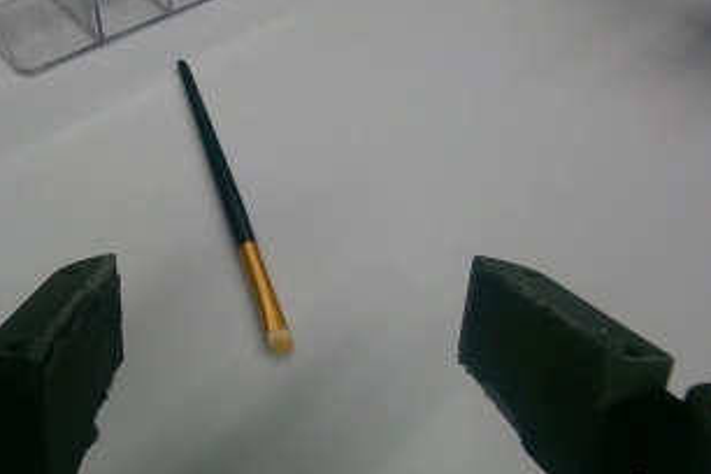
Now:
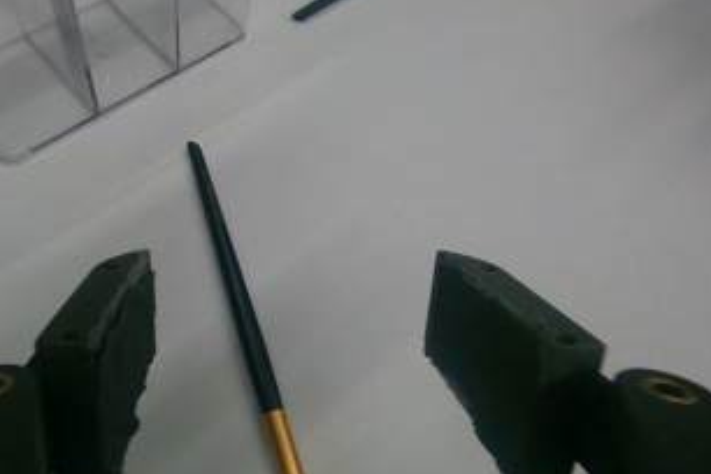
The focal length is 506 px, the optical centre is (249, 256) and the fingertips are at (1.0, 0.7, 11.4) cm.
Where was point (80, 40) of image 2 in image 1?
out of view
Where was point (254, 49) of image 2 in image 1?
[234, 2]
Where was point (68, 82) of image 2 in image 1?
[79, 19]
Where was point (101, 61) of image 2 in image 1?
[106, 6]
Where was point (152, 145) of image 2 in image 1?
[146, 66]
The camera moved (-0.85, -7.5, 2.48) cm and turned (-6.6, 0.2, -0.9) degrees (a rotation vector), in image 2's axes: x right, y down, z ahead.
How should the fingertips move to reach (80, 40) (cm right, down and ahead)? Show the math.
Same point in image 1: out of view, so can't triangulate
Depth by eye ≈ 17.3 cm
Right of the camera = (x − centre x) × depth / focal length = (80 − 249) × 17.3 / 506 = -5.8 cm
Down from the camera = (y − centre y) × depth / focal length = (40 − 256) × 17.3 / 506 = -7.4 cm
Offset = (right, down, depth) − fingertips = (-5.8, -7.4, 17.3) − (1.0, 0.7, 11.4) = (-6.8, -8.1, 5.9) cm
Would the fingertips close on that exact spot? no
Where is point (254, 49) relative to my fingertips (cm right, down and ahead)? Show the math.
Same point in image 1: (234, 2)
Lens distortion: small
Corrected for the turn = (234, 2) rotated by (6.6, -0.2, 0.9) degrees = (236, -76)
Disparity in y = -76 − 49 = -125 px
Pixels from centre = -76 − 256 = -332 px
Depth = (focal length × move down − pixels from centre × move ahead) / disparity = (506 × (-7.5) − (-332) × 2.48) / (-125) = (-3795 − (-823.36)) / (-125) = -2971.64 / (-125) = 23.8 cm
Right of the camera = (x − centre x) × depth / focal length = (254 − 249) × 23.8 / 506 = 0.2 cm
Down from the camera = (y − centre y) × depth / focal length = (49 − 256) × 23.8 / 506 = -9.7 cm
Offset = (right, down, depth) − fingertips = (0.2, -9.7, 23.8) − (1.0, 0.7, 11.4) = (-0.8, -10.4, 12.4) cm
Would the fingertips close on that exact spot? no
